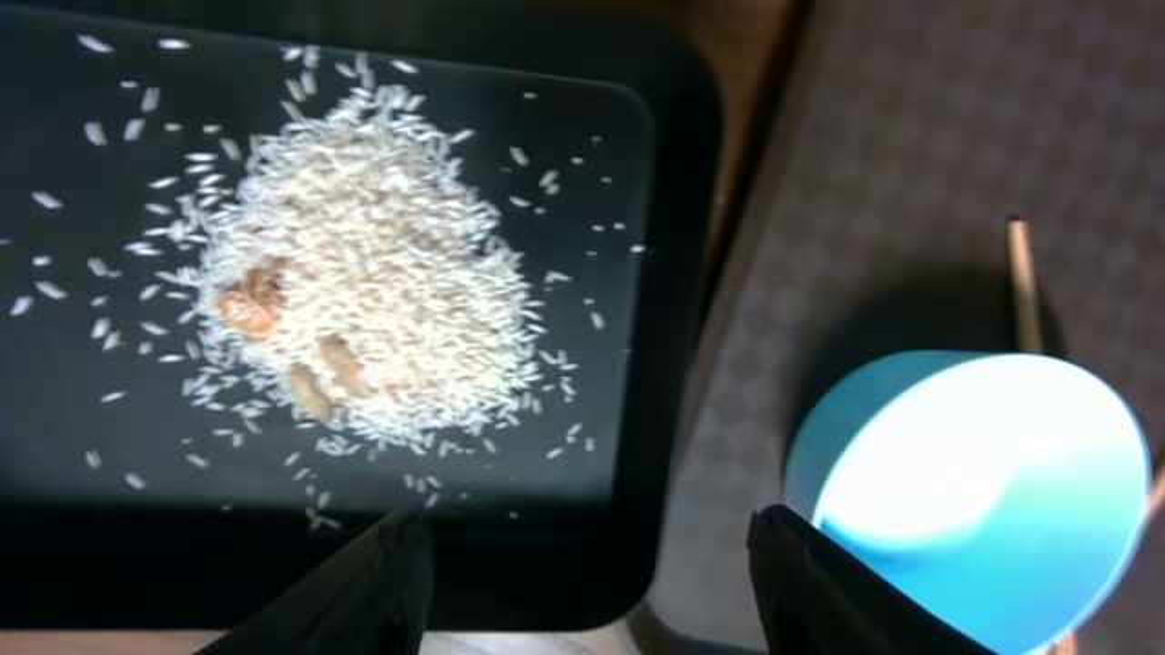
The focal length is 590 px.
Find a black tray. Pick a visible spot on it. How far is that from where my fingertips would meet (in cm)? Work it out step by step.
Where the fingertips would meet: at (581, 538), depth ≈ 9.5 cm
Black tray: at (122, 557), depth ≈ 19.7 cm
Ahead = object depth - fingertip depth = 19.7 - 9.5 = 10.2 cm
Right of the fingertips ≈ -15.6 cm
Down from the fingertips ≈ 4.3 cm
Straight-line distance = √(ahead² + right² + down²) = √(10.2² + (-15.6)² + 4.3²) = 19.1 cm
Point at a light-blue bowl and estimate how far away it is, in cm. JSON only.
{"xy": [969, 470], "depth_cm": 23.8}
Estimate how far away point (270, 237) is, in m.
0.186
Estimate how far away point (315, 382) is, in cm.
19.8
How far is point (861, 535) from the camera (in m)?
0.240
